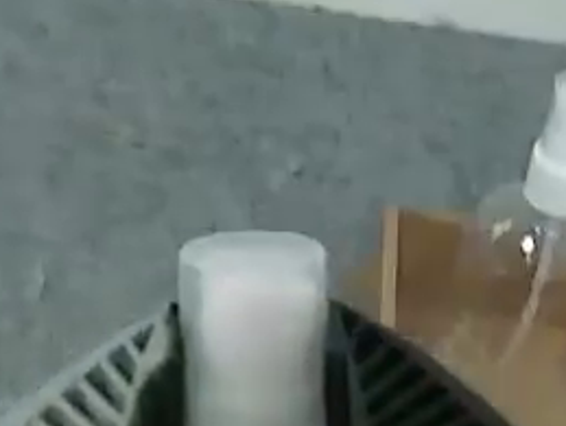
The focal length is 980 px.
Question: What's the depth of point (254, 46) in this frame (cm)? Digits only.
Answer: 55.4

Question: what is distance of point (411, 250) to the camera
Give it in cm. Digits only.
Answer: 43.1

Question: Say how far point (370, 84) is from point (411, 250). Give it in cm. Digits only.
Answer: 15.3

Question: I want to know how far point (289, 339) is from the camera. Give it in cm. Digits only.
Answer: 13.0

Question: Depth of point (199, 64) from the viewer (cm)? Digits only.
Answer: 53.6

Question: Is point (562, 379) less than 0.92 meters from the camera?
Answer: yes

